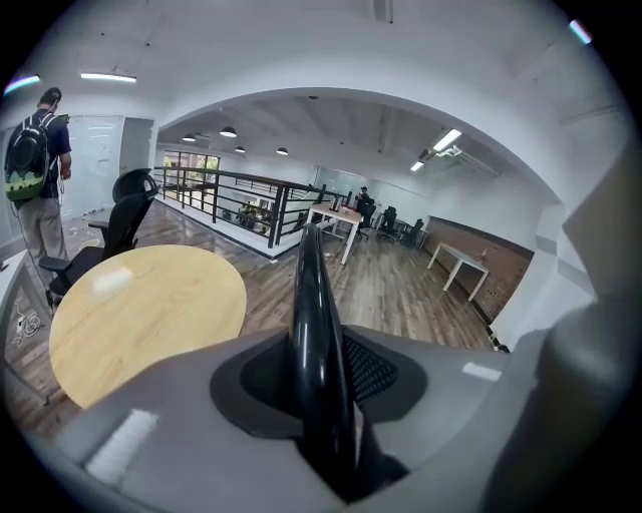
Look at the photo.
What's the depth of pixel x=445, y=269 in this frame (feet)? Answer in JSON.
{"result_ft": 11.7}
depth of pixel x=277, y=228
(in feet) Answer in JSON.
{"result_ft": 6.8}
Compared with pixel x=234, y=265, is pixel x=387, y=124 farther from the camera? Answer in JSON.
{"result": true}
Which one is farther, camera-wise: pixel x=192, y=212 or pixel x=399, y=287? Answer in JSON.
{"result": "pixel x=192, y=212"}
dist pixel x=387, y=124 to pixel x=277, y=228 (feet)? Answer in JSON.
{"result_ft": 14.8}
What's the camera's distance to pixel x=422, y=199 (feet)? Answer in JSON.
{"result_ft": 17.0}
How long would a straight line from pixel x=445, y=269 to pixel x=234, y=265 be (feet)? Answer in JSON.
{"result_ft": 16.8}
